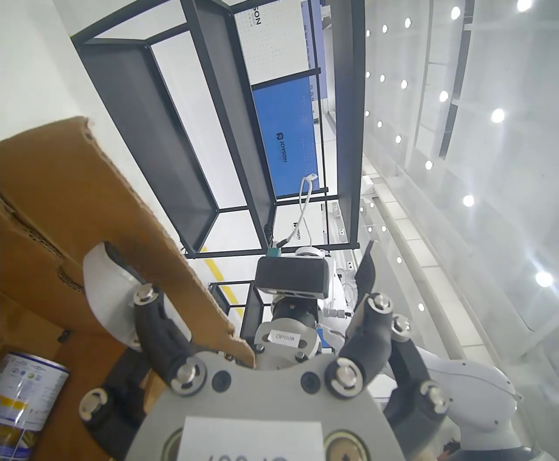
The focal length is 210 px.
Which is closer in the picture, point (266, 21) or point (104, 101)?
point (104, 101)

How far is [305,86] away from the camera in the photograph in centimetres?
226.6

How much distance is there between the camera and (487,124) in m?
3.007

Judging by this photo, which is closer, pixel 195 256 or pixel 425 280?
pixel 195 256

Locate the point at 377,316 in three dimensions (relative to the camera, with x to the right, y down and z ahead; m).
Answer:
(0.039, 0.029, 0.072)

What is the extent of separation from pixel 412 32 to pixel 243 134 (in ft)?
17.183

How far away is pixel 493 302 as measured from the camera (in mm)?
3597

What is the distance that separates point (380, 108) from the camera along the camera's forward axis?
15.766ft

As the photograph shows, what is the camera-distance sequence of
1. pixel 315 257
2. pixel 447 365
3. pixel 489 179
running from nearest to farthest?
pixel 315 257
pixel 447 365
pixel 489 179

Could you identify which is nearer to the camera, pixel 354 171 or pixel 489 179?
pixel 354 171

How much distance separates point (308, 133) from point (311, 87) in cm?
48.8

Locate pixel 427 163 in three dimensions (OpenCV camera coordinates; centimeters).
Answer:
(336.0, -148.3, 422.3)

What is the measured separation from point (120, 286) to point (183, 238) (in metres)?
0.864

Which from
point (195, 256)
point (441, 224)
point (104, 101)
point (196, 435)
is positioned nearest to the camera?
point (196, 435)

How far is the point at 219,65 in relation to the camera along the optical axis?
523 mm

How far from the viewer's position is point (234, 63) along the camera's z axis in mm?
648

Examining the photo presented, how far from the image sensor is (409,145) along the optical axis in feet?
14.652

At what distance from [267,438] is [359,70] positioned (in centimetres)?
61.6

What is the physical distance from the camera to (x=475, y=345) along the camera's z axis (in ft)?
11.705

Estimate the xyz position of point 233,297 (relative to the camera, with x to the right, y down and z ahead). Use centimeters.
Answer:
(-36.5, 68.0, 226.6)

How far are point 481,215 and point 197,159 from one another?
492.1cm

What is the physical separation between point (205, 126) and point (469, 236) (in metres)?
5.054

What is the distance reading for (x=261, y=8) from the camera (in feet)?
6.090
